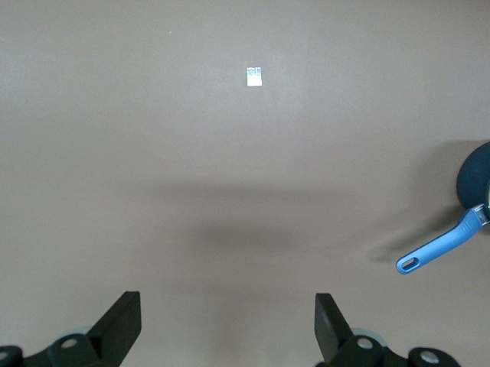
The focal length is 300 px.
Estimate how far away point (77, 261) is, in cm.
60.9
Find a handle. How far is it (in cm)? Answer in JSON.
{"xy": [440, 248], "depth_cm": 46.8}
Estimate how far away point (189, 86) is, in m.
0.528
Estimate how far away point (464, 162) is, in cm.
53.9
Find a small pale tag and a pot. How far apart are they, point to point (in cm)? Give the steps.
Small pale tag: pixel (253, 76), depth ≈ 52.0 cm
Pot: pixel (476, 179), depth ≈ 49.9 cm
Gap across the image ≈ 42.0 cm
Depth gap = 52.0 - 49.9 = 2.1 cm
Total distance = sqrt(gap across the image^2 + depth gap^2) = sqrt(42.0^2 + 2.1^2) = 42.1 cm
